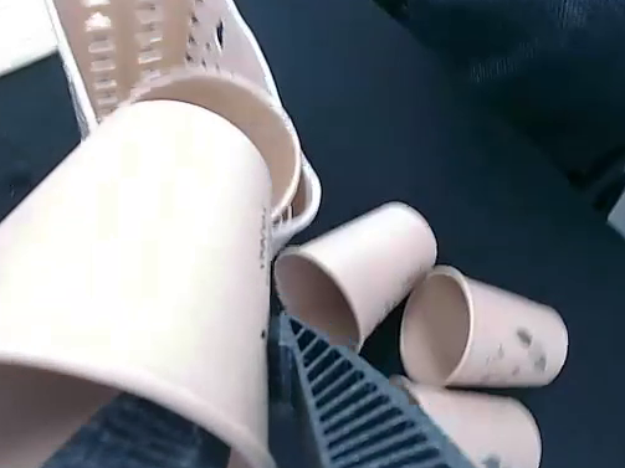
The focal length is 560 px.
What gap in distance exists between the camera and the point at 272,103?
0.226 meters

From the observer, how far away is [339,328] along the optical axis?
1.164 ft

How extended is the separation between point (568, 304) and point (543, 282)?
2.4 centimetres

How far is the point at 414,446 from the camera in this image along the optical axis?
9.2cm

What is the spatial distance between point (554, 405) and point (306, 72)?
0.300 m

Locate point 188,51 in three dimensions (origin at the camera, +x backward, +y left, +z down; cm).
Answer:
(-30.2, 6.7, -9.8)

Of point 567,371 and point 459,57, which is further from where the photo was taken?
point 459,57

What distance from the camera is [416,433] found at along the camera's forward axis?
93mm

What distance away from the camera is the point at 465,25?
58.7 cm

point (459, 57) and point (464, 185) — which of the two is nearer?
point (464, 185)

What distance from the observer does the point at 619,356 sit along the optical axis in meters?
0.423

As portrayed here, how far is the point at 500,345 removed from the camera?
0.334 metres

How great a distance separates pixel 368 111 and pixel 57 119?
22.0 centimetres

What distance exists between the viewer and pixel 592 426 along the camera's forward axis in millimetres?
401

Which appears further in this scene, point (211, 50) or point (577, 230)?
point (577, 230)

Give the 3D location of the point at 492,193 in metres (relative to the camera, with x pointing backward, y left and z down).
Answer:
(-0.439, -0.139, -0.032)

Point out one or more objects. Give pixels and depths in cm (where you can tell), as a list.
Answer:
- basket [129,35]: 28.9 cm
- held paper cup [124,284]

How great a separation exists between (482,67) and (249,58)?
0.454 metres
